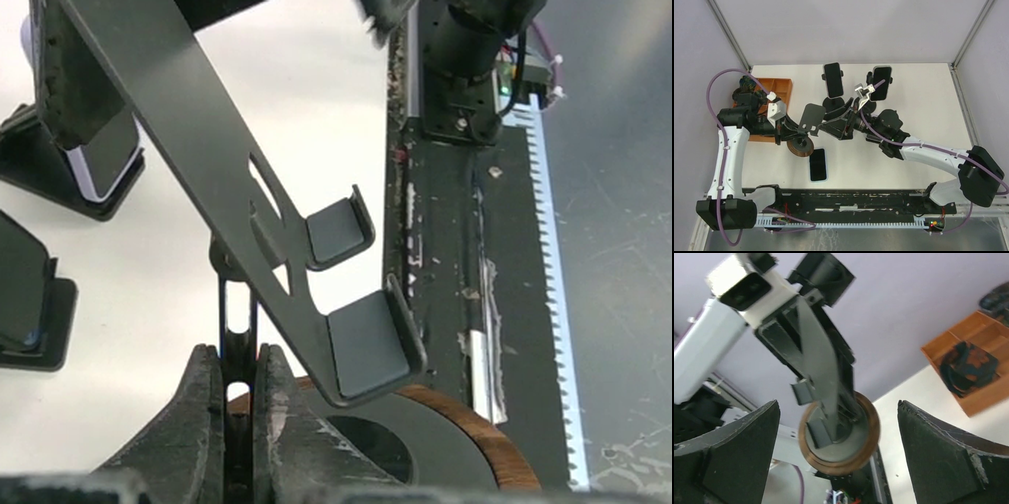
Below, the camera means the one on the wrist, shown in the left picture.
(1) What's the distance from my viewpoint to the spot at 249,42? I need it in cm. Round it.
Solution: 61 cm
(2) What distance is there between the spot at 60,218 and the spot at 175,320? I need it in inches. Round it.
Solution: 5 in
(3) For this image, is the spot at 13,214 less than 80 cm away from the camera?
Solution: yes
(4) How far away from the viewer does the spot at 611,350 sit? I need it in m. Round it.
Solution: 0.51 m
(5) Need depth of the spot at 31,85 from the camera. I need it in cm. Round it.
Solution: 53 cm
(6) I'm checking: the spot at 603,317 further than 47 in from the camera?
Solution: no
